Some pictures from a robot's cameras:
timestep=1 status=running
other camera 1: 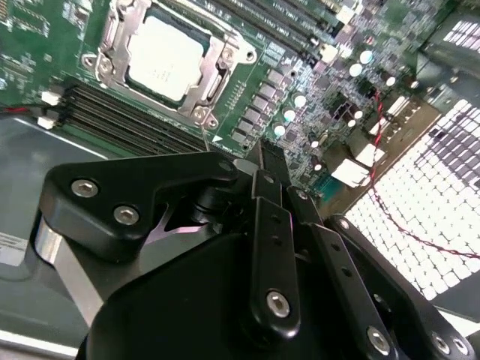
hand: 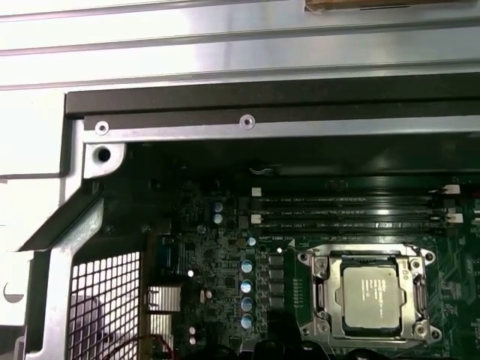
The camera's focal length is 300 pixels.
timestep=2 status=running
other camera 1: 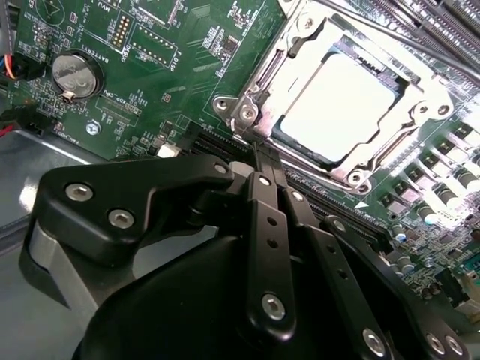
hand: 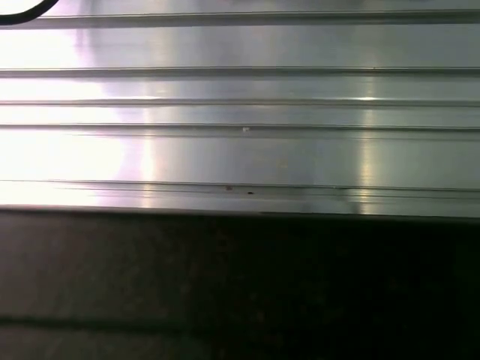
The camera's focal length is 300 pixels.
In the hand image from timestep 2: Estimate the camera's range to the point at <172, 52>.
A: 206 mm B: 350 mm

A

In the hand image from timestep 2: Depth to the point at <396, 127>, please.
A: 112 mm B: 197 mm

B

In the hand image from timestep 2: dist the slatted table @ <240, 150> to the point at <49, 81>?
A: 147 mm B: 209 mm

A

